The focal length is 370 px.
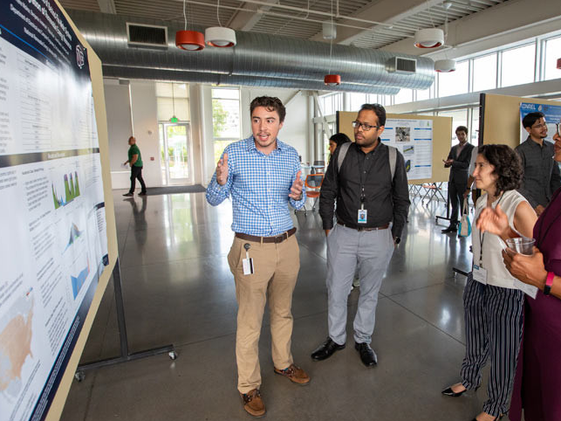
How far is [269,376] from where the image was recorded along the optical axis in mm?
2508

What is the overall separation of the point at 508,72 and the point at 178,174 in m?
12.7

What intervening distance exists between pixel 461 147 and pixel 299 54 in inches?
157

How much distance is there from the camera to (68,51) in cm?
154

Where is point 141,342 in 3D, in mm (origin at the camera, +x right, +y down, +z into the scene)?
(-1082, 1039, 3039)

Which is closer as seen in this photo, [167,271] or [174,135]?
[167,271]

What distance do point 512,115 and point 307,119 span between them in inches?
563

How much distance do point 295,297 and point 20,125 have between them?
3.17 meters

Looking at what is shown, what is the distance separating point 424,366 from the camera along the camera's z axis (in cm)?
254

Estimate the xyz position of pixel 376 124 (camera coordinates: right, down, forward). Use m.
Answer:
(0.63, -0.56, 2.40)

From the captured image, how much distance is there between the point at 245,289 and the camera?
215 cm

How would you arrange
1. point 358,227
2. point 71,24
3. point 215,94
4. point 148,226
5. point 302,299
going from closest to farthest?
point 71,24, point 358,227, point 302,299, point 148,226, point 215,94

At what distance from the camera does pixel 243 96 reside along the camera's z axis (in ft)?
53.8

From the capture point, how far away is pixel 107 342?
10.0 feet

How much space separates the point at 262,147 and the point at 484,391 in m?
2.03

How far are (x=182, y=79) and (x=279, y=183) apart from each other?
8812mm

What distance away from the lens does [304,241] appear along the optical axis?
6.07m

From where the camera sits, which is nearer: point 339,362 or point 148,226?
point 339,362

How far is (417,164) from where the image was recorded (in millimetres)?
6429

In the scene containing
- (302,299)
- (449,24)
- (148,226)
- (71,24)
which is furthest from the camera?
(449,24)

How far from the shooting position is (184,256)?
17.9 ft

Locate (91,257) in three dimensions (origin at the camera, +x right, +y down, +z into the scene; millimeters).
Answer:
(-829, 206, 1723)

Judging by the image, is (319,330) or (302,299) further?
(302,299)
